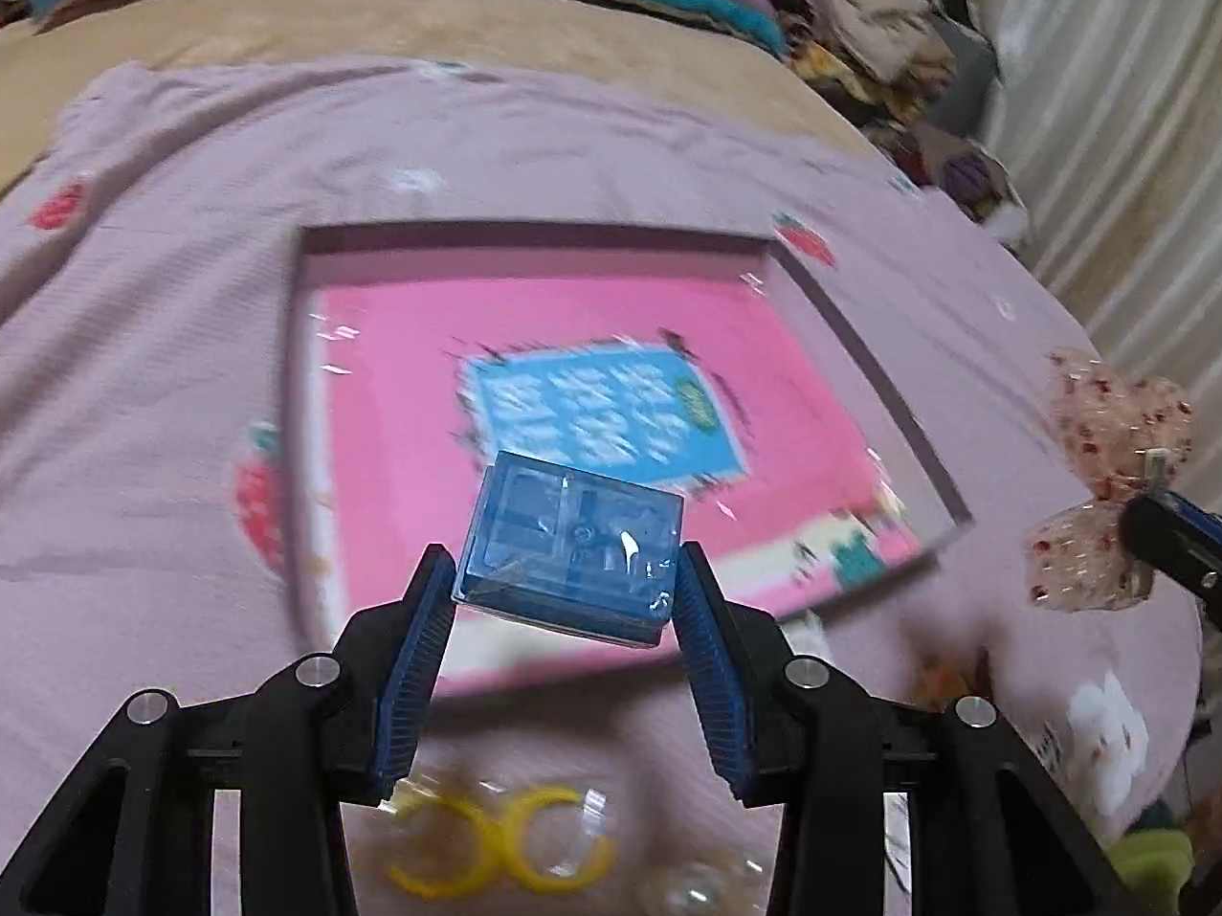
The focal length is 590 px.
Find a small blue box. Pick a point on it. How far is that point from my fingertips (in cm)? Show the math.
Where the fingertips would meet: pixel (557, 573), depth ~ 13.1 cm
Small blue box: pixel (567, 549), depth ~ 10.9 cm
Forward = object depth - fingertip depth = 10.9 - 13.1 = -2.2 cm
Right of the fingertips ~ 0.2 cm
Down from the fingertips ~ -1.0 cm
Straight-line distance = sqrt(forward**2 + right**2 + down**2) = sqrt((-2.2)**2 + 0.2**2 + (-1.0)**2) = 2.4 cm
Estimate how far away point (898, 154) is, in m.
1.334
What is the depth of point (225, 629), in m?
0.175
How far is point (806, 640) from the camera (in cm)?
19.0
